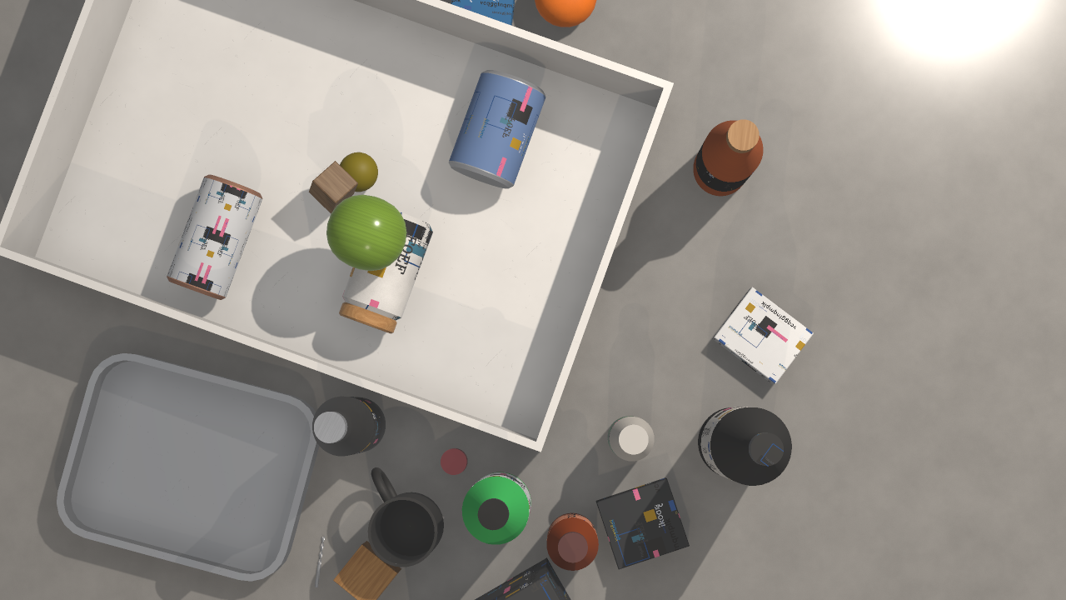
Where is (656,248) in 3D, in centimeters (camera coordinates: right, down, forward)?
(13.5, -5.6, 185.2)

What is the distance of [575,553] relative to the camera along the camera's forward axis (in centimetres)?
170.4

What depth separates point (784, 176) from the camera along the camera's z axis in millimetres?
1855

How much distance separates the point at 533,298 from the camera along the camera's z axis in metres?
1.85

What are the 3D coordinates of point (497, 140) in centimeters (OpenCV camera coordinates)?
(-3.7, -16.7, 178.5)

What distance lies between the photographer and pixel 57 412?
1850mm

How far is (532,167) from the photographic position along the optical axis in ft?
6.09

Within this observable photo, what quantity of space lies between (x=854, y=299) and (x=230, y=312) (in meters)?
0.68

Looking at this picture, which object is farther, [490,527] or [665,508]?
[665,508]

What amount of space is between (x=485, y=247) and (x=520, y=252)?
0.04 metres

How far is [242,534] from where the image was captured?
183.6cm

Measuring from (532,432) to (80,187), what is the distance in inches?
22.14

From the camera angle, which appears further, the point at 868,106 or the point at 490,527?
the point at 868,106

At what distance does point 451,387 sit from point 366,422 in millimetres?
168

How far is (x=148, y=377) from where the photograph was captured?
184.8cm

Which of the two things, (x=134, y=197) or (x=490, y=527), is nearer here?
(x=490, y=527)

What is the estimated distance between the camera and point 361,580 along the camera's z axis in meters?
1.79
